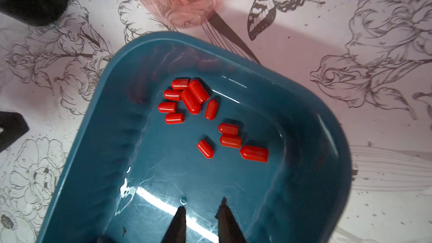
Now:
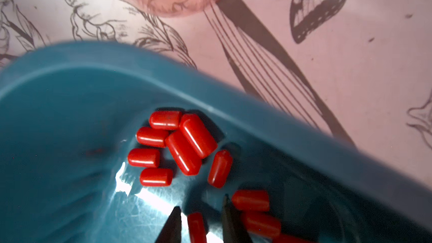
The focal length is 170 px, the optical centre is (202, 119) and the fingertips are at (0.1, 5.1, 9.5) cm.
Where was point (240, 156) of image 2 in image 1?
[222, 103]
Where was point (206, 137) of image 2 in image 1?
[203, 92]
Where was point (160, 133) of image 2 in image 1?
[177, 92]
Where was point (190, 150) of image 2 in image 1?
[194, 99]
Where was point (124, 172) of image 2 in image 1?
[155, 118]
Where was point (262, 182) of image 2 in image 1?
[234, 117]
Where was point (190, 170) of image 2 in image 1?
[194, 110]
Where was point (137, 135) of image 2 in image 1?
[164, 94]
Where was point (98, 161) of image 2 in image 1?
[142, 109]
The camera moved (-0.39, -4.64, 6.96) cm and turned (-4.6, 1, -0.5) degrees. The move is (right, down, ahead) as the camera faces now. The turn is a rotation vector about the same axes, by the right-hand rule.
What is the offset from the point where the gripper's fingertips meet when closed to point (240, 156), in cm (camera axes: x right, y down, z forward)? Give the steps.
Same point in image 1: (222, 103)
Lens distortion: small
With the camera's turn undone = (222, 103) rotated by (4.6, -1, 0.5) degrees = (219, 89)
Disparity in y = 89 - 156 = -67 px
Pixels from centre = 89 - 119 = -30 px
Depth = (focal length * move down - pixels from centre * move ahead) / disparity = (170 * (-4.64) - (-30) * 6.96) / (-67) = (-788.8 - (-208.8)) / (-67) = -580 / (-67) = 8.7 cm
Right of the camera = (x - centre x) * depth / focal length = (240 - 202) * 8.7 / 170 = 1.9 cm
Down from the camera = (y - centre y) * depth / focal length = (156 - 119) * 8.7 / 170 = 1.9 cm
From the fingertips = (right, down, depth) - fingertips = (1.9, 1.9, 8.7) - (0.1, 5.1, 9.5) = (1.8, -3.2, -0.8) cm
Would closing now pinch that exact spot? no
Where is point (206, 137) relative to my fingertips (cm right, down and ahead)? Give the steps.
Same point in image 1: (203, 92)
Lens distortion: small
With the camera's turn undone = (203, 92) rotated by (4.6, -1, 0.5) degrees = (200, 78)
Disparity in y = 78 - 137 = -59 px
Pixels from centre = 78 - 119 = -41 px
Depth = (focal length * move down - pixels from centre * move ahead) / disparity = (170 * (-4.64) - (-41) * 6.96) / (-59) = (-788.8 - (-285.36)) / (-59) = -503.44 / (-59) = 8.5 cm
Right of the camera = (x - centre x) * depth / focal length = (206 - 202) * 8.5 / 170 = 0.2 cm
Down from the camera = (y - centre y) * depth / focal length = (137 - 119) * 8.5 / 170 = 0.9 cm
From the fingertips = (right, down, depth) - fingertips = (0.2, 0.9, 8.5) - (0.1, 5.1, 9.5) = (0.1, -4.2, -1.0) cm
Would closing now pinch that exact spot? no
